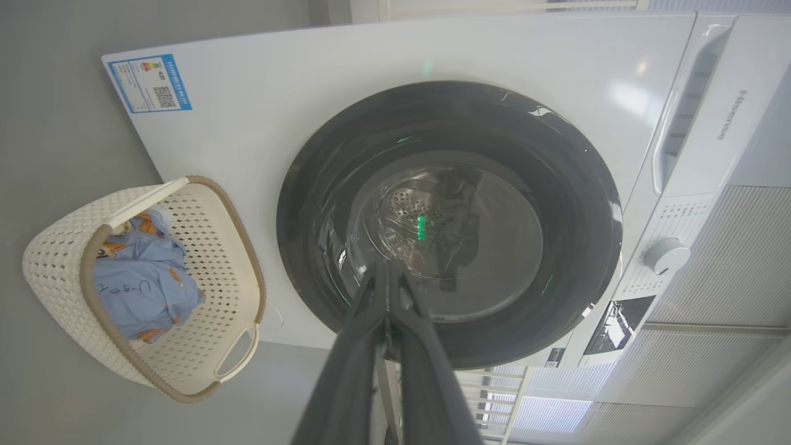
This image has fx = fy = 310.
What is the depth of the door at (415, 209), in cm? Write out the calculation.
Physical span ≈ 44.9 cm
Opposite edges: (288, 170), (613, 270)
Apparent span = √((613 - 288)² + (270 - 170)²) = 340 px
Distance from the camera = focal length × physical span / apparent span = 310 × 44.9 / 340 = 40.9 cm
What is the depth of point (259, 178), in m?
0.44
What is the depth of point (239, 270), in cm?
52.6
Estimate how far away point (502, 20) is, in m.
0.30
